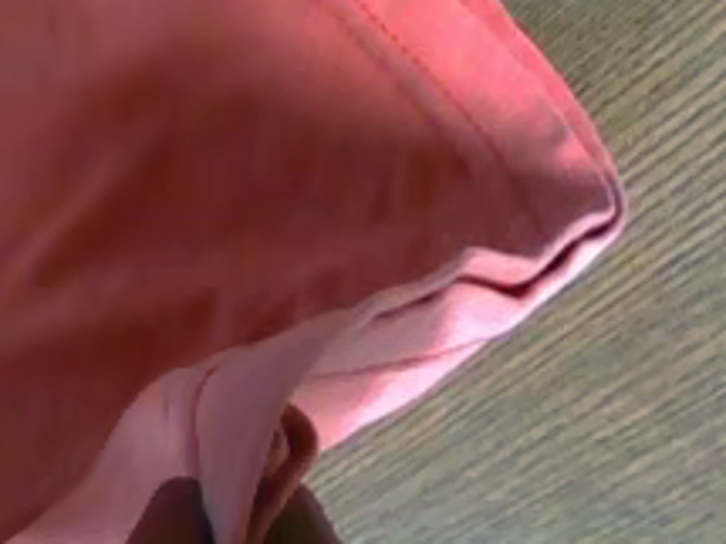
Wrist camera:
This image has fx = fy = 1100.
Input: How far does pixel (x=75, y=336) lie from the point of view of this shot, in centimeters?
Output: 24
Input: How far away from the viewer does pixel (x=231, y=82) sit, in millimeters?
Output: 205
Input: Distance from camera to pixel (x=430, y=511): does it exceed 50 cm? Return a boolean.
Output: False
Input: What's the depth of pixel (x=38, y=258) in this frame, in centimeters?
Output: 24
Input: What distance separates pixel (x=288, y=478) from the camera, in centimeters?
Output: 9
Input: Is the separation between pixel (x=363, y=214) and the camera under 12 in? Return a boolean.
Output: True
